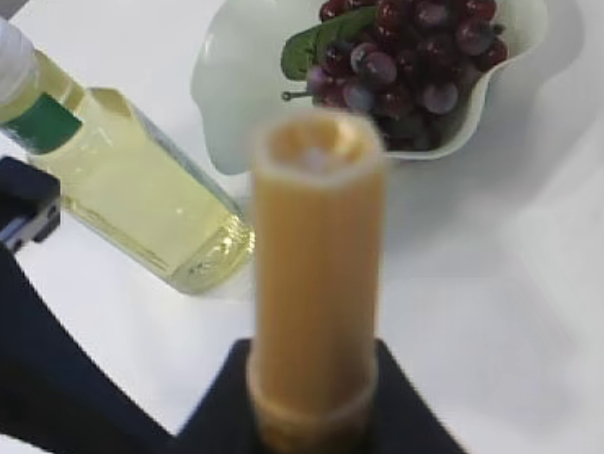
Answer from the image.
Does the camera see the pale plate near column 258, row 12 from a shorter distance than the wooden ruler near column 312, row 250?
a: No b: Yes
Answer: a
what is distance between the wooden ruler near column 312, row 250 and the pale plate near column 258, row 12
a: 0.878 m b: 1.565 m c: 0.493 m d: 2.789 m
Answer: c
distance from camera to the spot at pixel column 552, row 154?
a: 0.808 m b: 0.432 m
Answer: b
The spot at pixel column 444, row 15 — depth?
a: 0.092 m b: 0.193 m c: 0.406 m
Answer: c
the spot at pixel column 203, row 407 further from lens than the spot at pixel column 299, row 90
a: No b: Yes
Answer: a
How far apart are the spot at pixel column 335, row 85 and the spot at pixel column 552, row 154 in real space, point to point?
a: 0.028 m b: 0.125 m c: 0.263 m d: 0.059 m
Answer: b
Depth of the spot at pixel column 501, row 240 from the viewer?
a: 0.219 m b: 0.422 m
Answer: b
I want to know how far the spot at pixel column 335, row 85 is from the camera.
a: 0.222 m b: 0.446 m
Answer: b
